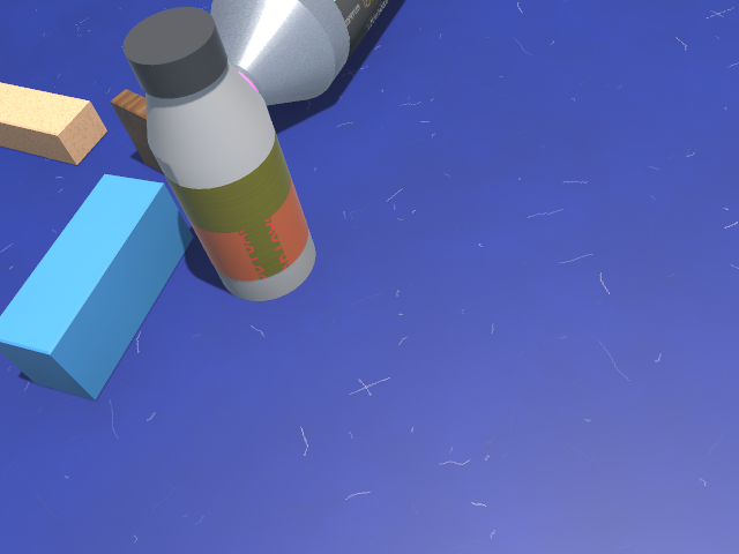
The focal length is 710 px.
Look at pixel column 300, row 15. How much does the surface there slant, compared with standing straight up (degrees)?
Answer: 34
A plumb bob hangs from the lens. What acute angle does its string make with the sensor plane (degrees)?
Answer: 52
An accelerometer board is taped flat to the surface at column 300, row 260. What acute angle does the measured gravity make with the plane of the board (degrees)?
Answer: 1
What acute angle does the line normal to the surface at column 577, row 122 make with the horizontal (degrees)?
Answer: 90
